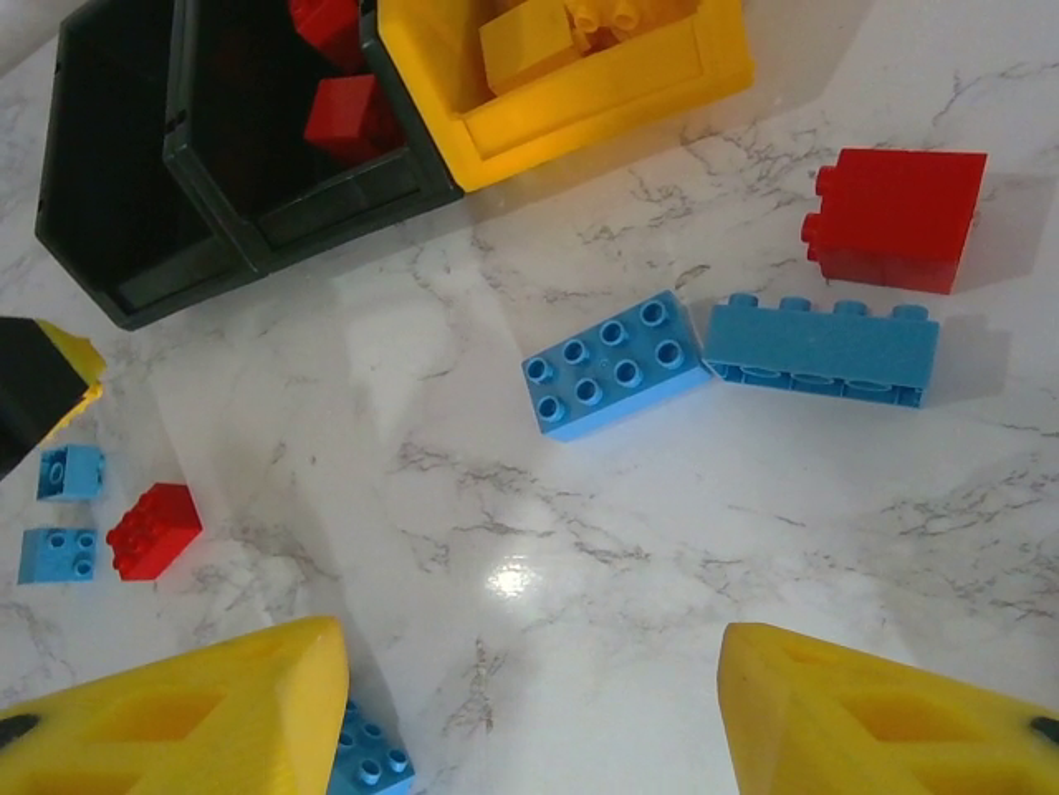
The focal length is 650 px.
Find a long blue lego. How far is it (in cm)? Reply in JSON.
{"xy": [851, 355], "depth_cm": 18.6}
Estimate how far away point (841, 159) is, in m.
0.198
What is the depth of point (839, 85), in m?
0.234
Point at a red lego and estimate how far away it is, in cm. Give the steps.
Position in the image: (891, 224)
Edge pixels: (880, 285), (900, 151)
Apparent size = √((900 − 880)² + (285 − 151)²) = 135 px
Actual size ≈ 4.1 cm
Depth = focal length × actual size ÷ apparent size = 650 × 4.1 ÷ 135 = 19.7 cm
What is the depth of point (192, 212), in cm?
41.3
